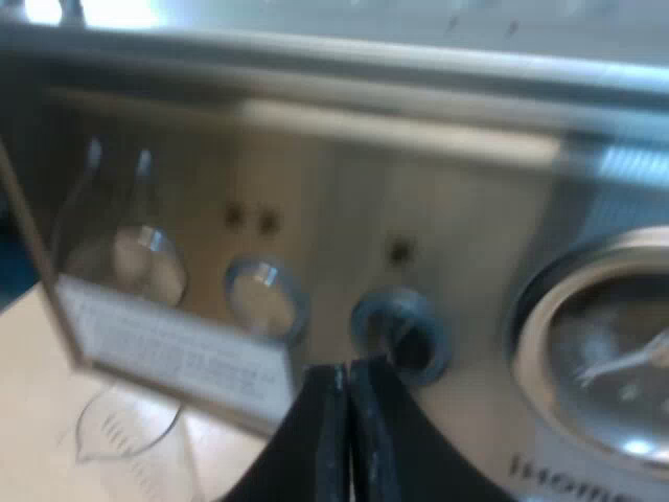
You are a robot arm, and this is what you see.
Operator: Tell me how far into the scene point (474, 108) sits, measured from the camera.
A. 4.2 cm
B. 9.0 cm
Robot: B
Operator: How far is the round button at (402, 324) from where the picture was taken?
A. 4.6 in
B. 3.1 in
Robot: A
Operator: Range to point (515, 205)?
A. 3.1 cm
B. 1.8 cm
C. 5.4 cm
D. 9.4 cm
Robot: D
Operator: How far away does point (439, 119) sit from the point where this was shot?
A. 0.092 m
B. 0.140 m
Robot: A
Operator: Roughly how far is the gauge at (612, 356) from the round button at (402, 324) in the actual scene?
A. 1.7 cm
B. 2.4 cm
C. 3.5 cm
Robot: C
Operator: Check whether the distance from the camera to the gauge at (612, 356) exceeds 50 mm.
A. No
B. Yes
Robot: B
